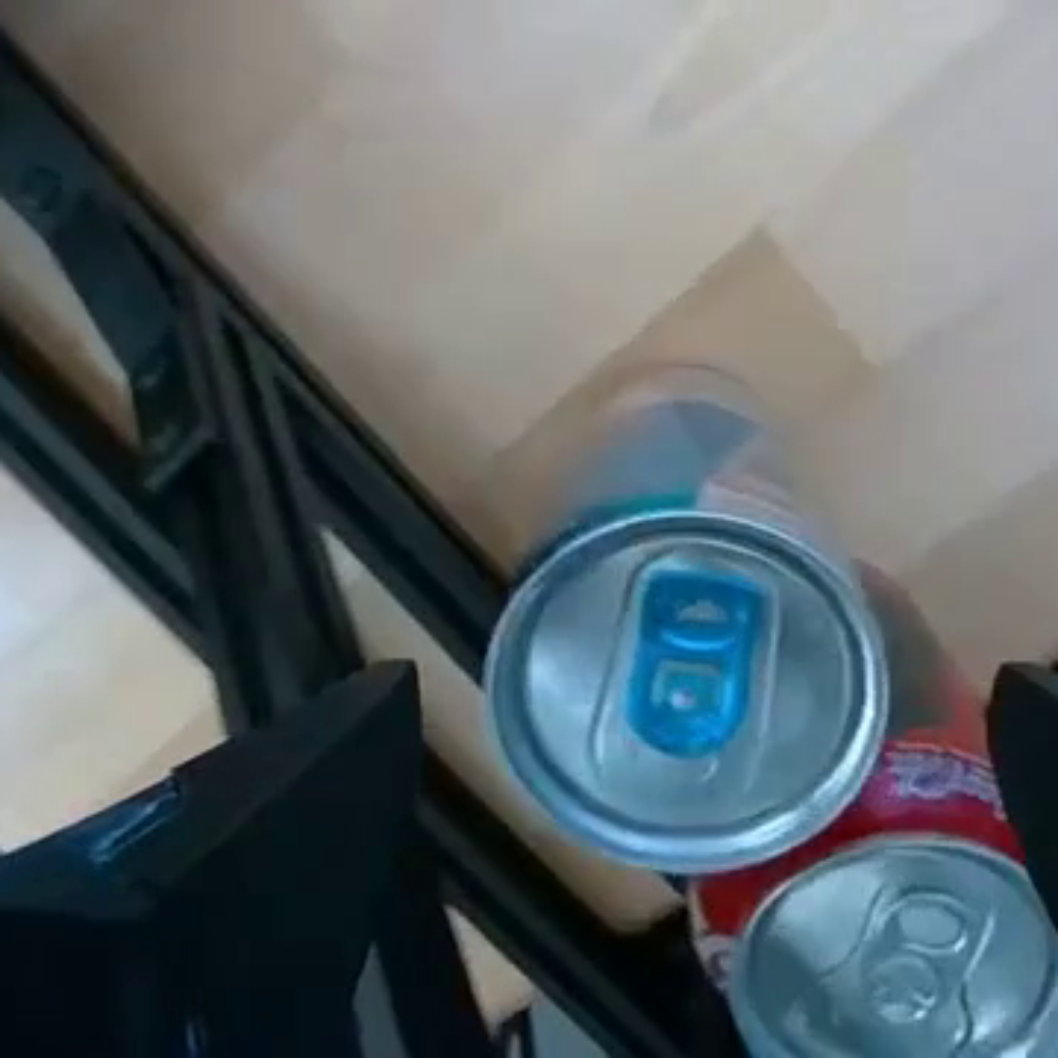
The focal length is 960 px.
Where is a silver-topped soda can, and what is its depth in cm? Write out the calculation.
Position in the image: (686, 656)
Edges: (498, 743), (830, 543)
Size in pixels = sqrt((830 - 498)^2 + (743 - 543)^2) = 388 px
True size ≈ 5.4 cm
Depth = focal length * true size / size in pixels = 960 * 5.4 / 388 = 13.4 cm
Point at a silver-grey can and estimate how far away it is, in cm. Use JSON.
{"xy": [903, 959], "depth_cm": 14.6}
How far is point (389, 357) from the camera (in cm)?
24.7
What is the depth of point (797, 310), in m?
0.236
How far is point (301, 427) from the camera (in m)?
0.233
